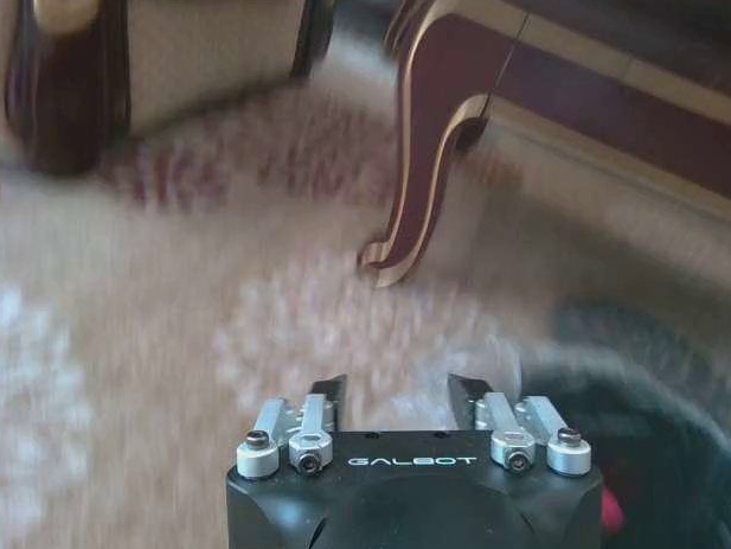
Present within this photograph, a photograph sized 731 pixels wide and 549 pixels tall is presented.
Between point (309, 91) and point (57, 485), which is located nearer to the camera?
point (57, 485)

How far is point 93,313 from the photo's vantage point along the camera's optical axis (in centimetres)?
55.0

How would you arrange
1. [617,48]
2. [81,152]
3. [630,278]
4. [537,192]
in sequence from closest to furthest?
1. [617,48]
2. [81,152]
3. [630,278]
4. [537,192]

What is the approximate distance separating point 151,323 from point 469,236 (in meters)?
0.628

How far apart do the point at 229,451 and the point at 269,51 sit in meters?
0.956

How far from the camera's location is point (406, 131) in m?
0.611

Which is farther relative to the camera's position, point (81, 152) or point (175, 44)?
point (175, 44)

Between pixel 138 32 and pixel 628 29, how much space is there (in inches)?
26.22

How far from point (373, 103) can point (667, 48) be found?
3.363ft

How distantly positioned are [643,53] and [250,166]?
674 millimetres

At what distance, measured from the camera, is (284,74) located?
4.072 ft

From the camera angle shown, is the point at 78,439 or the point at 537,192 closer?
the point at 78,439

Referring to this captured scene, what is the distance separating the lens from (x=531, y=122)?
556 mm

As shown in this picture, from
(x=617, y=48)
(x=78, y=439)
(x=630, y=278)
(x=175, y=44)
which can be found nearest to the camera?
(x=78, y=439)

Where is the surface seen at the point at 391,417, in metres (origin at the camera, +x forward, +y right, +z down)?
(0.557, 0.031, 0.173)

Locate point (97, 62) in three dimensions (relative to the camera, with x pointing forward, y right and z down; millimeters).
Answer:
(649, -368, -292)

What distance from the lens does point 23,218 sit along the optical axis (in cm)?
63.2

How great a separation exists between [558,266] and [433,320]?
403 mm

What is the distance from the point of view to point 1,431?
0.424 m

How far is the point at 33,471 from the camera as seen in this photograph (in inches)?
15.97

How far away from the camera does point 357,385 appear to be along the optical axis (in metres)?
0.581

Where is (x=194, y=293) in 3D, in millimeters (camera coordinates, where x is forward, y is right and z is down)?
(622, -226, 26)

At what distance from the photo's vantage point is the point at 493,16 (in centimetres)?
51.0
